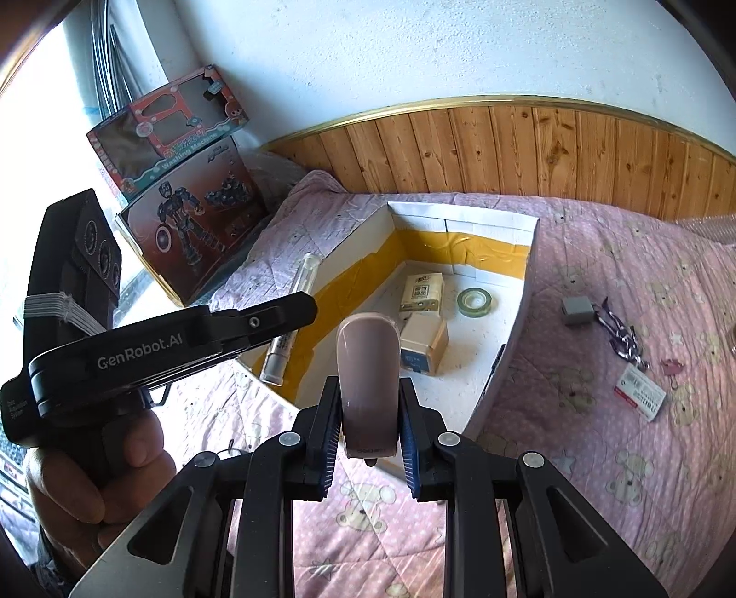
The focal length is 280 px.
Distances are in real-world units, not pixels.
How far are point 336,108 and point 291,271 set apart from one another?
43.8 cm

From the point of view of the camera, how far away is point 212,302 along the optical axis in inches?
23.99

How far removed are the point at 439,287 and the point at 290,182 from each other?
630mm

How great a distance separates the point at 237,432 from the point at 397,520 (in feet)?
0.816

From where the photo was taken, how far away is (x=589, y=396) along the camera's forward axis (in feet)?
0.759

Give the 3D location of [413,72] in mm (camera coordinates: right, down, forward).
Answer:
(96, -508, 435)

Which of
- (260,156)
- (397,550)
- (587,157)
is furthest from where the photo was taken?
(260,156)

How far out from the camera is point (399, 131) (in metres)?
0.565

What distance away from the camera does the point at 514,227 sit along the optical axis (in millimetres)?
302

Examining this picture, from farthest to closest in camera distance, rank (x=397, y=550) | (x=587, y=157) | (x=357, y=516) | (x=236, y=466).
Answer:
(x=587, y=157), (x=357, y=516), (x=397, y=550), (x=236, y=466)

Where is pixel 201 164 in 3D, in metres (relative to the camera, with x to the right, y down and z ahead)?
(-0.479, -0.424, 0.630)

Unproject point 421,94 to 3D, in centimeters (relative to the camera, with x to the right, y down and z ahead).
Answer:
(11.5, -47.1, 47.2)

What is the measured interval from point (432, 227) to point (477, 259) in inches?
3.09

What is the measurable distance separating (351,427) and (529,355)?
0.279 m

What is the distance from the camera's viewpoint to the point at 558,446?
0.701 feet

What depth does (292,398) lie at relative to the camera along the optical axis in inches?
13.31

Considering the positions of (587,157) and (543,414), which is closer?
(543,414)

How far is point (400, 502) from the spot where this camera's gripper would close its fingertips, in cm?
18.5

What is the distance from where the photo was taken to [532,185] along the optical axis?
19.74 inches

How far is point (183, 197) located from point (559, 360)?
0.886 metres

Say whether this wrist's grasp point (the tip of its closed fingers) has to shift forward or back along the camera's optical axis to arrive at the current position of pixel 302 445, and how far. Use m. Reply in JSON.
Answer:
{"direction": "back", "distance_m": 0.053}

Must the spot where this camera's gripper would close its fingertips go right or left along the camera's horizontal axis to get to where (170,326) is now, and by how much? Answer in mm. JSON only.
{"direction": "left", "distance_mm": 65}

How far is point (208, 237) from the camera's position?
0.713 metres

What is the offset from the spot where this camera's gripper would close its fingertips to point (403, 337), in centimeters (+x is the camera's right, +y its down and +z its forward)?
(3.8, -0.8, 18.6)

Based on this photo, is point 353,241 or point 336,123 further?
point 336,123

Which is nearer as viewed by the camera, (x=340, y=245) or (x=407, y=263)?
(x=340, y=245)

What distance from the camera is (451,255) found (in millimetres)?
400
